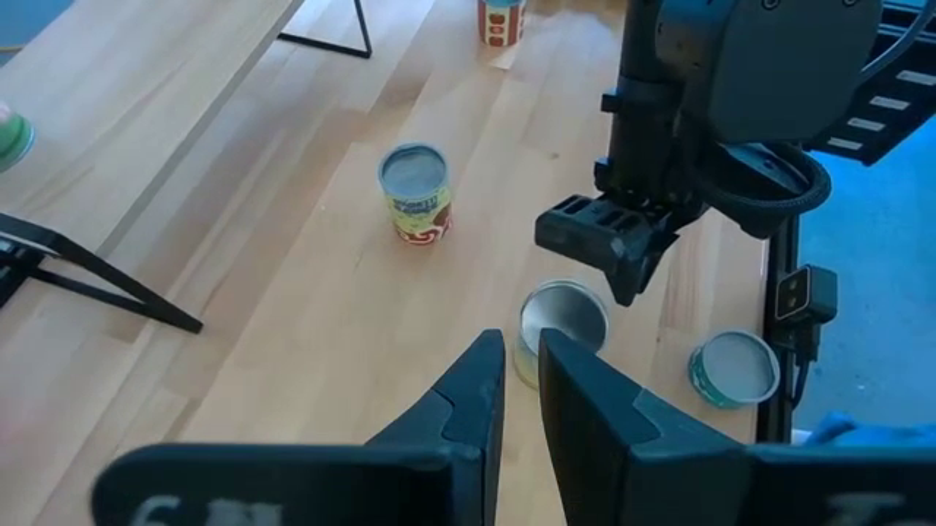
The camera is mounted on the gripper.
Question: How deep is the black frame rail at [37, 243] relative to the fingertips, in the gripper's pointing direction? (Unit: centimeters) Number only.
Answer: 18

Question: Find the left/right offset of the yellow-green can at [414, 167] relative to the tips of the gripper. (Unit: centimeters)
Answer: left: 6

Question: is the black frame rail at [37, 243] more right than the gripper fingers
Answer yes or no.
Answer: no

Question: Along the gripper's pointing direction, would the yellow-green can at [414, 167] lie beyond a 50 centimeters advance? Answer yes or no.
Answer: no

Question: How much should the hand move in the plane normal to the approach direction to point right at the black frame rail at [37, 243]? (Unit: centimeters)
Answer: left: 28 and down: 3

